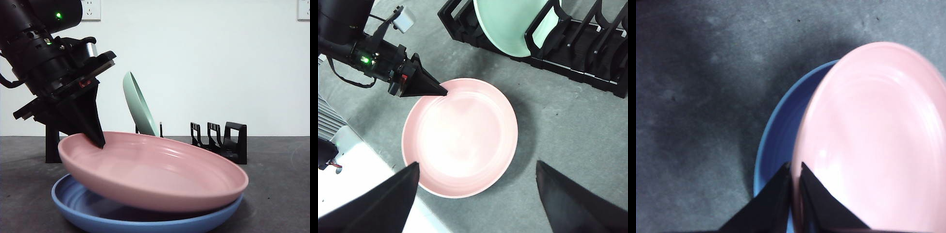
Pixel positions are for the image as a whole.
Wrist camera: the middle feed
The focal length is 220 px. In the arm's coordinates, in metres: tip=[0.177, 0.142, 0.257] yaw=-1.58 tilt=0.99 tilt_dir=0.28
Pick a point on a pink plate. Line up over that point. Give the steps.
Pink plate: pixel (461, 138)
Going straight down, the gripper lands at: (543, 220)
Offset right in the picture ≈ -0.123 m
Offset up in the picture ≈ 0.139 m
Picture right, in the arm's axes = (cos(yaw), sin(yaw)) = (cos(-1.58), sin(-1.58)) = (-0.009, -1.000)
Picture up, in the arm's axes = (-sin(yaw), cos(yaw)) = (1.000, -0.009)
Move = offset right × picture right + offset up × picture up = -0.123 × (-0.009, -1.000) + 0.139 × (1.000, -0.009) = (0.140, 0.122) m
New position = tip + move = (0.177, 0.142) + (0.140, 0.122) = (0.317, 0.264) m
Length of the move = √(0.140² + 0.122²) = 0.186 m
Lined up before moving (within 0.02 m)? 0.186 ≥ 0.02, so no
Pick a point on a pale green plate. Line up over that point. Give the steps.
Pale green plate: pixel (511, 24)
Going straight down, the gripper lands at: (543, 220)
Offset right in the picture ≈ 0.006 m, ignoring height (the point only appears left of the landing spot because of the viewpoint)
Offset up in the picture ≈ 0.313 m
Picture right, in the arm's axes = (cos(yaw), sin(yaw)) = (cos(-1.58), sin(-1.58)) = (-0.009, -1.000)
Picture up, in the arm's axes = (-sin(yaw), cos(yaw)) = (1.000, -0.009)
Move = offset right × picture right + offset up × picture up = 0.006 × (-0.009, -1.000) + 0.313 × (1.000, -0.009) = (0.313, -0.009) m
New position = tip + move = (0.177, 0.142) + (0.313, -0.009) = (0.490, 0.133) m
Length of the move = √(0.313² + (-0.009)²) = 0.313 m
Lined up before moving (within 0.02 m)? 0.313 ≥ 0.02, so no
